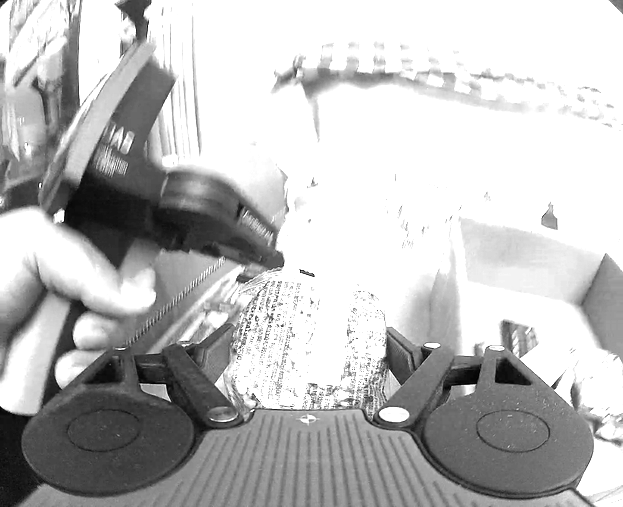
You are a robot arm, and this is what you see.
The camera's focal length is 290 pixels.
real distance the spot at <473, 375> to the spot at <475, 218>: 323 millimetres
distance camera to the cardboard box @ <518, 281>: 352 millimetres
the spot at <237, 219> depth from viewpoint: 136 millimetres
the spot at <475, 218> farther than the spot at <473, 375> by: 259 millimetres
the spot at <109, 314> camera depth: 102 millimetres
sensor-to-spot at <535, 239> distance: 313 millimetres
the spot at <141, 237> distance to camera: 125 millimetres
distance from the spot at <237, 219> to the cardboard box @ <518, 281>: 410 millimetres
